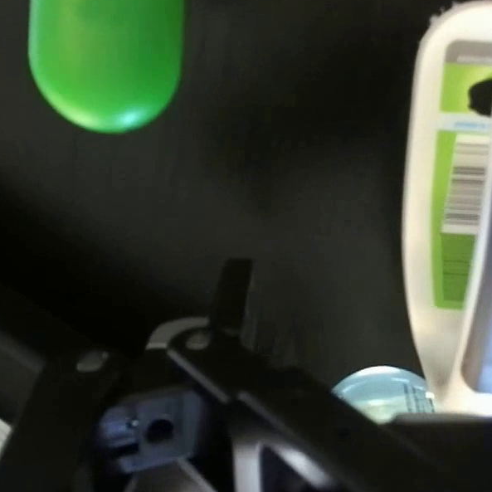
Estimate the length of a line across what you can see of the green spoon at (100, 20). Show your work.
Actual size ≈ 2.2 cm
Endpoints: (29, 20), (182, 20)
Apparent size = 182 - 29 = 153 px
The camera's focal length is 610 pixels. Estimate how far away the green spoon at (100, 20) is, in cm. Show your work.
Distance from the camera = focal length × actual size / apparent size = 610 × 2.2 / 153 = 8.8 cm
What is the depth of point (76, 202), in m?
0.191
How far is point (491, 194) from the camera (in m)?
0.119
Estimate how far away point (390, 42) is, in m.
0.170
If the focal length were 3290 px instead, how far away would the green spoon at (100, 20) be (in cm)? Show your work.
Distance from the camera = focal length × actual size / apparent size = 3290 × 2.2 / 153 = 47.3 cm
